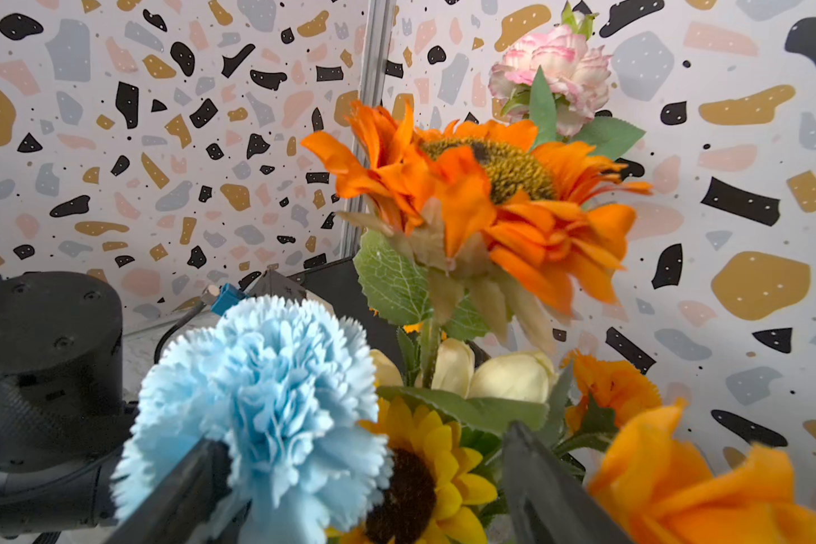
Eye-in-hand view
Input: Which of these two is farther away from the gripper's fingertips: the yellow sunflower seen at (438,516) or the frilly pale blue carnation seen at (292,417)?
Output: the yellow sunflower
Input: Hey, is the orange bloom seen at (610,380) at most 460 mm away from the gripper's fingertips if you measure in a straight line? (yes/no)
Output: yes
